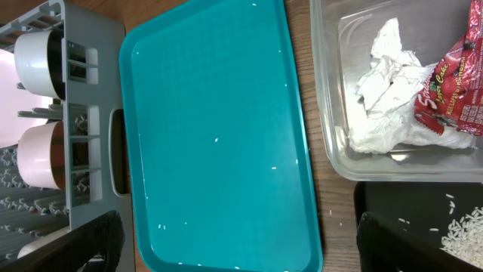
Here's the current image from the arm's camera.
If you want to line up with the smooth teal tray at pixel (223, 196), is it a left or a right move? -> left
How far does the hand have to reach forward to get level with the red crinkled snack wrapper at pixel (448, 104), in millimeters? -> 120 millimeters
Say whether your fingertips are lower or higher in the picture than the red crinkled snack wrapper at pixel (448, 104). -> lower
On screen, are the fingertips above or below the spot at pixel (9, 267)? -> above
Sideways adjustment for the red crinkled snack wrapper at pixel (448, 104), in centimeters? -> right by 17.0 centimeters
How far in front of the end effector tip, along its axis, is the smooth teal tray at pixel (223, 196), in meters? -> 0.212 meters
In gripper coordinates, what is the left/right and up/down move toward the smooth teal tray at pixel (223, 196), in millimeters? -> left by 24 millimeters and down by 154 millimeters
